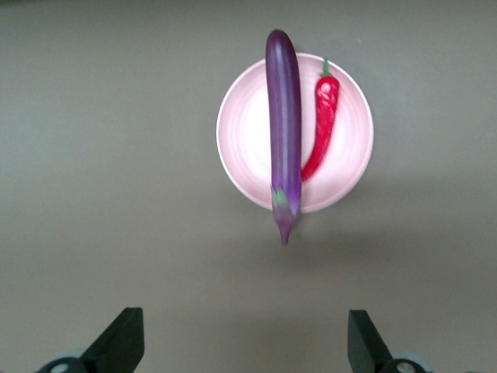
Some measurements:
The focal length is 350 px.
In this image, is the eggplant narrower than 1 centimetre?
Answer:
no
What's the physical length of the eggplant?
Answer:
23 centimetres
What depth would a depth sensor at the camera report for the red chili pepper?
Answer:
42 centimetres
